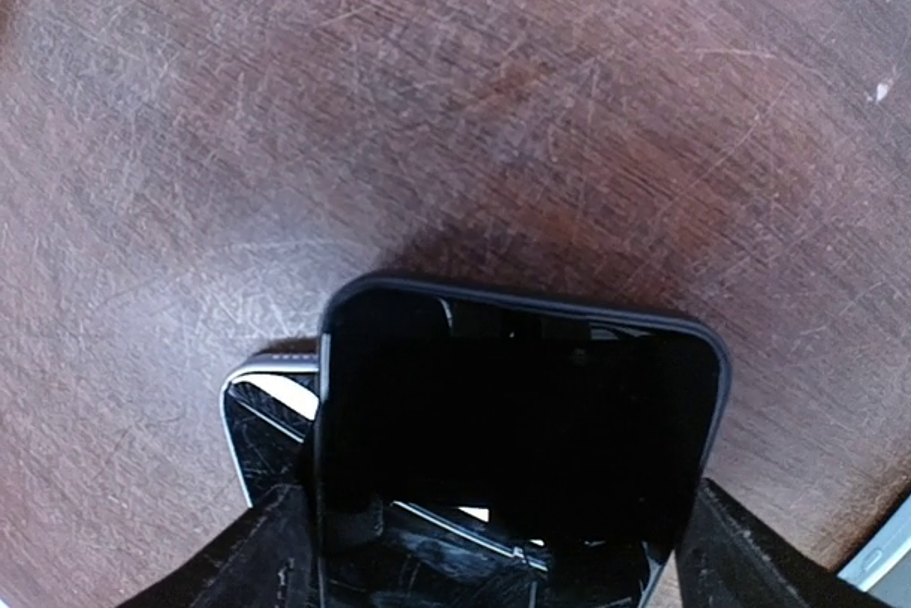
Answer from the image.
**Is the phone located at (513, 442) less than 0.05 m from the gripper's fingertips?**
yep

